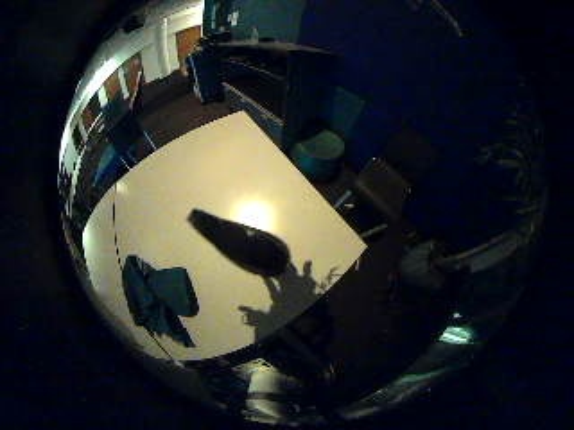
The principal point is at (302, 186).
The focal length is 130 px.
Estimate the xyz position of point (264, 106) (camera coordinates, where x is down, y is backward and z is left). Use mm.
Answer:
(-764, -1245, 402)

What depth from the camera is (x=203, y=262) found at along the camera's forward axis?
273 mm

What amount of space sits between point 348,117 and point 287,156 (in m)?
0.77

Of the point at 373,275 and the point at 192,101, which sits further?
the point at 192,101

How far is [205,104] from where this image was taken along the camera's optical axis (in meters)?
1.98

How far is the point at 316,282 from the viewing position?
0.994 ft

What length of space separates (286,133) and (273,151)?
0.78 meters

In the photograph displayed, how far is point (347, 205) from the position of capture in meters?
1.36

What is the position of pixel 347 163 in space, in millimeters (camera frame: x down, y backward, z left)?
(-212, -1610, -533)

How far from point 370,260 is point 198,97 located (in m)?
4.08

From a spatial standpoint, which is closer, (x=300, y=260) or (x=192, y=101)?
(x=300, y=260)

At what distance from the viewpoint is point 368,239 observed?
4.049ft

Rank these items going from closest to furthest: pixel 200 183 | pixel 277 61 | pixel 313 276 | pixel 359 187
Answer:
pixel 313 276 < pixel 200 183 < pixel 359 187 < pixel 277 61

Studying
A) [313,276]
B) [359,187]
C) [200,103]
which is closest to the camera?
[313,276]

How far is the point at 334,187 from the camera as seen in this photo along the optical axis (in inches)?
56.21

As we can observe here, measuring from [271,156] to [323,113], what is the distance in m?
1.18

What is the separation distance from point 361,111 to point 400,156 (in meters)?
0.55

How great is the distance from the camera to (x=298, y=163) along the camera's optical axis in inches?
51.40

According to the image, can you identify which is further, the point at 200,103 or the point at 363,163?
the point at 200,103

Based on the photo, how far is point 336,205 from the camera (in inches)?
44.88

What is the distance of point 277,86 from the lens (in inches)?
61.36

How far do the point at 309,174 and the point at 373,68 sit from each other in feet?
3.71

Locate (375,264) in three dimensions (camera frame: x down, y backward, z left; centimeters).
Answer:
(83.5, -111.2, -72.2)
